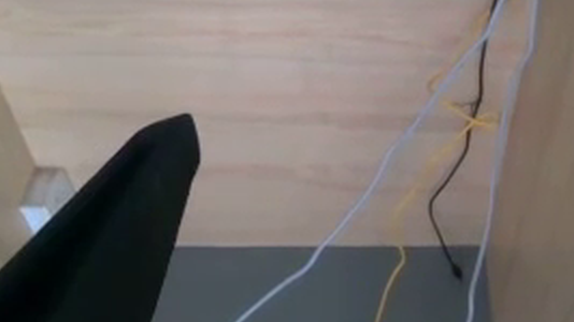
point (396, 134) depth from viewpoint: 100.1 cm.
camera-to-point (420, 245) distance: 115.7 cm.
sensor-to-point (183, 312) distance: 113.8 cm.
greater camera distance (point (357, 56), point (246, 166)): Point (246, 166).
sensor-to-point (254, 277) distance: 115.8 cm.
